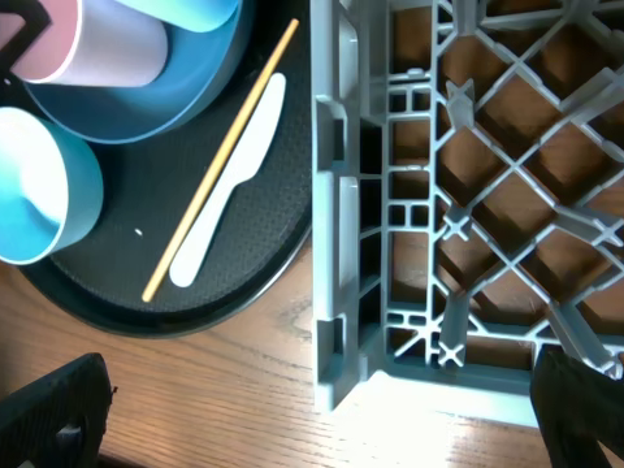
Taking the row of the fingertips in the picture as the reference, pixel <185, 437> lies below it.
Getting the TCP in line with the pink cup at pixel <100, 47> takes 13.0 cm left and 6.8 cm up.
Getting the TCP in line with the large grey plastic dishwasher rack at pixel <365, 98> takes 2.4 cm right and 4.4 cm up.
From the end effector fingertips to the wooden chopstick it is 23.7 cm.
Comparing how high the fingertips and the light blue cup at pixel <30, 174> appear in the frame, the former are lower.
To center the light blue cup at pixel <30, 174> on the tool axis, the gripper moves 25.6 cm left and 3.6 cm down.
